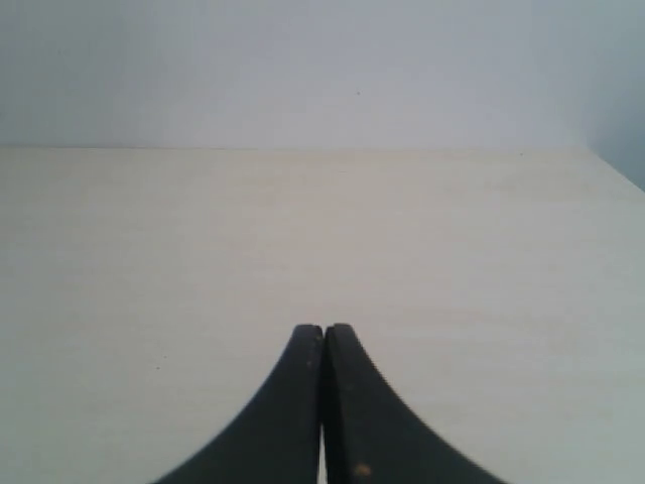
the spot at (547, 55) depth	621 millimeters
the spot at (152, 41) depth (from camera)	588 millimeters
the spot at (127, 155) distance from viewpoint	637 millimeters
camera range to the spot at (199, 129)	654 millimeters
